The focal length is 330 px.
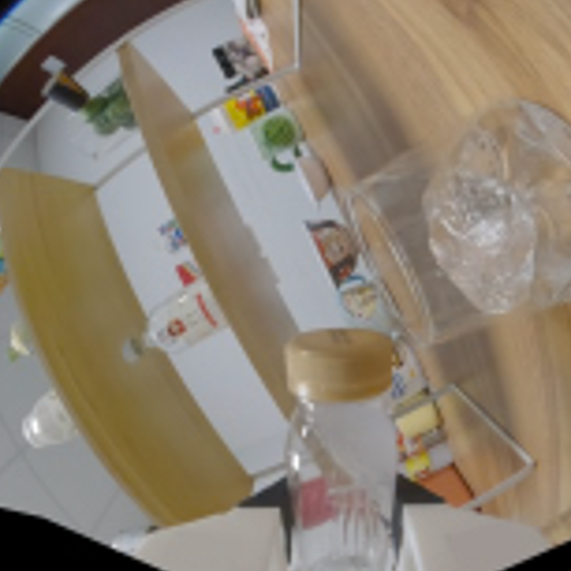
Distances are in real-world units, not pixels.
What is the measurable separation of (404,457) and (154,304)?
1936mm

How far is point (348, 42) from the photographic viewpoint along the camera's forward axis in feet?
0.631

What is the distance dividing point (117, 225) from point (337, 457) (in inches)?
95.09

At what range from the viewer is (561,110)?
0.214 ft

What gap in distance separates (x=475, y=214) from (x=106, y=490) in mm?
2249

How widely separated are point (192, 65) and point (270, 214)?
54.90 inches

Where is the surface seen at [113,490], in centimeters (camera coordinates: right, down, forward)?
(-116.3, 124.1, 154.7)

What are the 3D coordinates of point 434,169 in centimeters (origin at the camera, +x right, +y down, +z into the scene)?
(4.1, -3.4, 8.1)

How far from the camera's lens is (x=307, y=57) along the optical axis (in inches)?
11.94

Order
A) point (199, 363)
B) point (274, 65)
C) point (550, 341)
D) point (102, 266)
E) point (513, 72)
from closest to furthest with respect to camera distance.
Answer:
1. point (513, 72)
2. point (550, 341)
3. point (102, 266)
4. point (274, 65)
5. point (199, 363)

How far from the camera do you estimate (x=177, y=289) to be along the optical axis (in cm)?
211.4

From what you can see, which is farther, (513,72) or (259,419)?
(259,419)

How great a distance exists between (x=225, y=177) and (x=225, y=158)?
12.9cm

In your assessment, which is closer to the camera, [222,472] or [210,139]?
[222,472]

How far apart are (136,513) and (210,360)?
4.015 ft

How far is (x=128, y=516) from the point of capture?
1.497 meters

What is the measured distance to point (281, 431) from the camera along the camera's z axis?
2.170 meters

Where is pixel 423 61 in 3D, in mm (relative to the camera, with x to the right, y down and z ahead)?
(65, -121, 129)

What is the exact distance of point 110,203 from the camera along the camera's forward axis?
209.4 centimetres

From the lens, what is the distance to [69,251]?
0.292 metres

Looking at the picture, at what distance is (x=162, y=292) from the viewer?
2124 mm

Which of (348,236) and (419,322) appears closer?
(419,322)

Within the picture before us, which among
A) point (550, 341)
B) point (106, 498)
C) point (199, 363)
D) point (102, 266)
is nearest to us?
point (550, 341)
